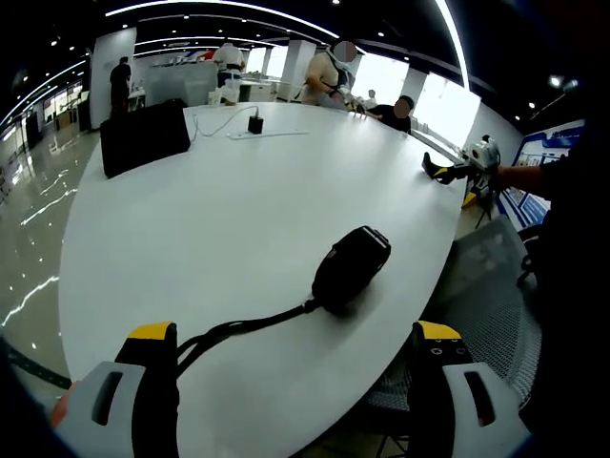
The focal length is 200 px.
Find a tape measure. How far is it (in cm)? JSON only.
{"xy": [352, 268], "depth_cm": 17.5}
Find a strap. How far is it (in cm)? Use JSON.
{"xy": [238, 329], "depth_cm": 17.7}
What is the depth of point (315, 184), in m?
0.42
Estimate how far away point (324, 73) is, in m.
1.27
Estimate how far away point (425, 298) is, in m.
0.26
